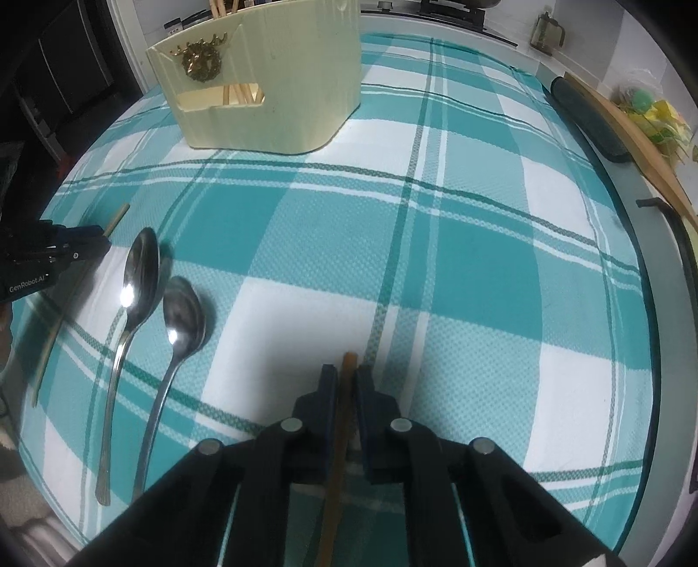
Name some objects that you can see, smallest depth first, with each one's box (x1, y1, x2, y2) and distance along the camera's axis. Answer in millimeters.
- metal spoon: [132, 277, 206, 501]; 118 mm
- metal spoon: [96, 227, 160, 506]; 132 mm

